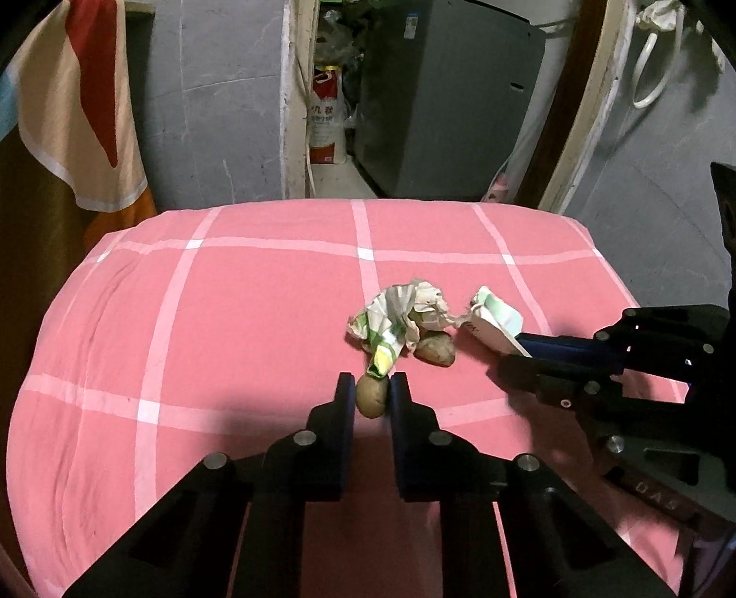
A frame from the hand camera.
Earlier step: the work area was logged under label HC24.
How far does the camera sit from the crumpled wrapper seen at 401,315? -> 0.117 m
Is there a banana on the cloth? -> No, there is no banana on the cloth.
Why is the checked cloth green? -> It's pink, not green.
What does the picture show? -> Black gripper jaws hold a small brownish object over a pink checked cloth, with crumpled wrappers nearby and another black gripper at the right.
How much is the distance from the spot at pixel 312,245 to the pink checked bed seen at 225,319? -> 0.071 m
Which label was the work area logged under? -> The work area was logged under label HC24.
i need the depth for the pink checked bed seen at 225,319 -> 0.125 m
